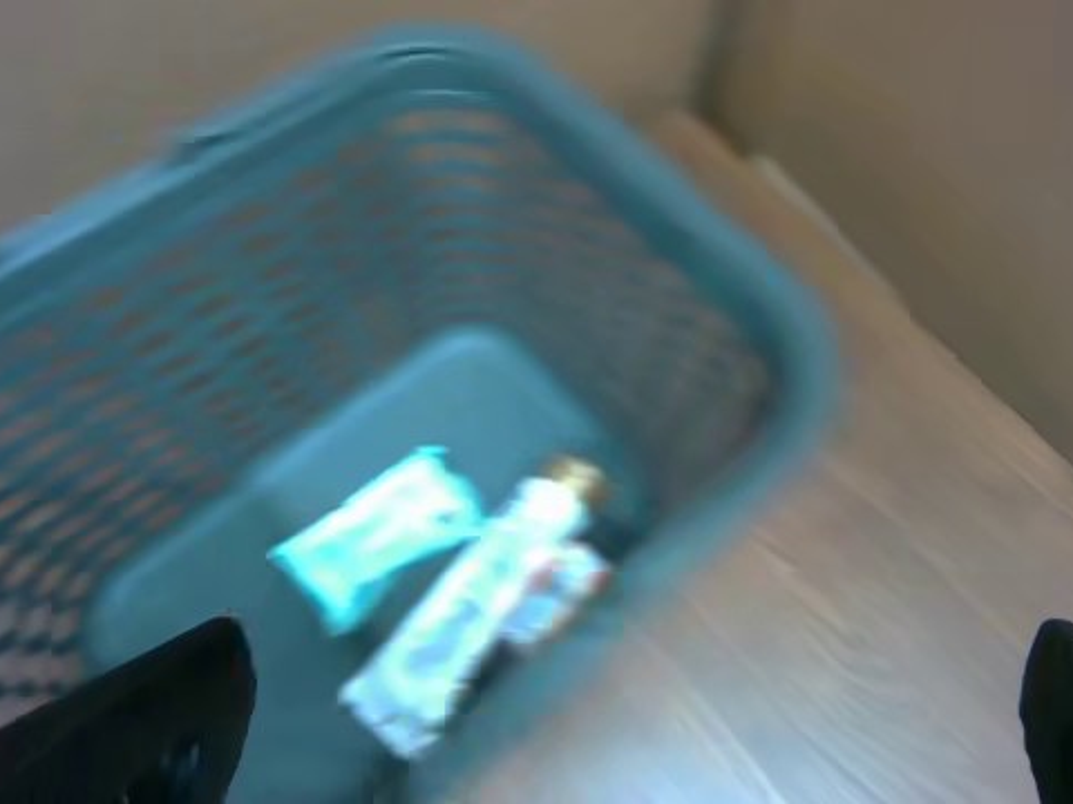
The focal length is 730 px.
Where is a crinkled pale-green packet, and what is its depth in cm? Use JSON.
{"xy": [407, 517], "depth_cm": 50.4}
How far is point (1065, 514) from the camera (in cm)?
61.1
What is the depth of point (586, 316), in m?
0.47
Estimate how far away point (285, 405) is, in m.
0.50
